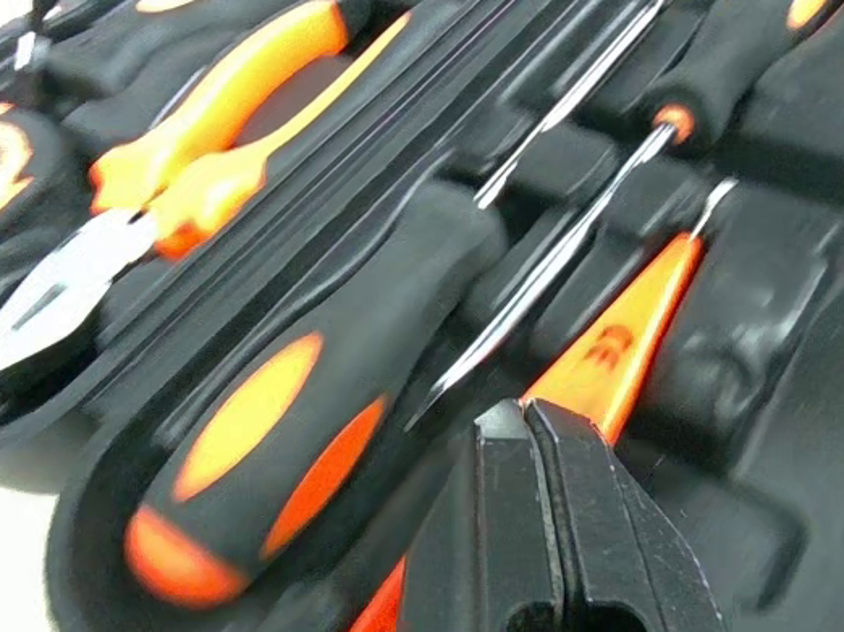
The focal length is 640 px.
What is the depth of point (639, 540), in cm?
6.5
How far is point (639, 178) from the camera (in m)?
0.13
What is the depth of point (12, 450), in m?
0.11
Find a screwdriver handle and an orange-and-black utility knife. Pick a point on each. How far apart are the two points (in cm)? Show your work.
Screwdriver handle: pixel (285, 435), depth ≈ 10.0 cm
Orange-and-black utility knife: pixel (594, 380), depth ≈ 10.6 cm
Offset in the image plane ≈ 5.0 cm
Depth offset = 10.6 - 10.0 = 0.6 cm
Total distance = √(offset in the image plane² + depth offset²) = √(5.0² + 0.6²) = 5.0 cm
